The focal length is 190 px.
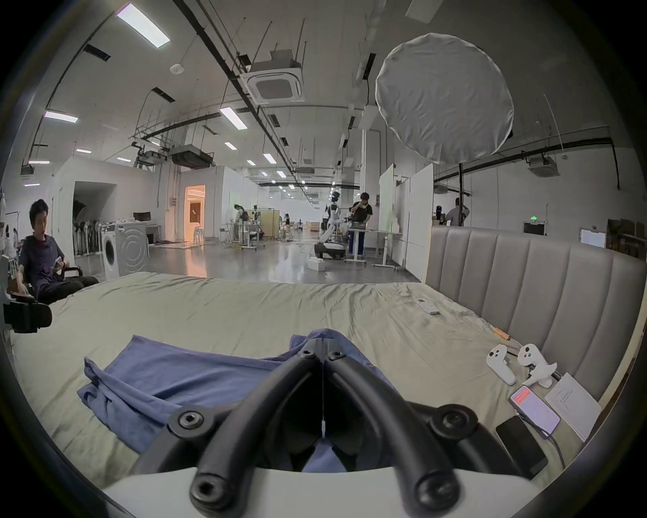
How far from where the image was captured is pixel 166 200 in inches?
214.58

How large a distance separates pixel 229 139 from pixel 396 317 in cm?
844.4

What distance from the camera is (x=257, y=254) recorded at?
15.550 feet

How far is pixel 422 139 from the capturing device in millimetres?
946

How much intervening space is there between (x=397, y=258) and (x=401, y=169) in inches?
166.10

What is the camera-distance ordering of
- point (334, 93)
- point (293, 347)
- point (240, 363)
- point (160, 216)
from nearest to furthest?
1. point (240, 363)
2. point (293, 347)
3. point (334, 93)
4. point (160, 216)

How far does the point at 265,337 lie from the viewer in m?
0.500

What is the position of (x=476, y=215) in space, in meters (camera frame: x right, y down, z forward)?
(6.670, -1.923, 6.472)

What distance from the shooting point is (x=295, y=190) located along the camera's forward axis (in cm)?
746.5

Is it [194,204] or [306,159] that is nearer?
[194,204]

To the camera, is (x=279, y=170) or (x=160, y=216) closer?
(x=160, y=216)

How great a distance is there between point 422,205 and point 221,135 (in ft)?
24.983

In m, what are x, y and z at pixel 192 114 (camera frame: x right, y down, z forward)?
(-4.188, -4.624, 3.979)

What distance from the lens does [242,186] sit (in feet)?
24.100

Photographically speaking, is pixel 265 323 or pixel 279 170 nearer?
pixel 265 323

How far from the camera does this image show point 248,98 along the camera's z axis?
310.5 centimetres

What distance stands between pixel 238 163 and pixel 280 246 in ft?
14.620

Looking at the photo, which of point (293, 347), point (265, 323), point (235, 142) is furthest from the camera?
point (235, 142)

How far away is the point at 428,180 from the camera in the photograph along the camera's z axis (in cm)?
238.0

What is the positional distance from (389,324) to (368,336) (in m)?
0.108

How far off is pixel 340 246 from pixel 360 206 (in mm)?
1086

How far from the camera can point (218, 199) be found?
20.754 feet

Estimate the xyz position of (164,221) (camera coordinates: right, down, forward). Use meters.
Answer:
(-6.029, -1.437, 5.496)
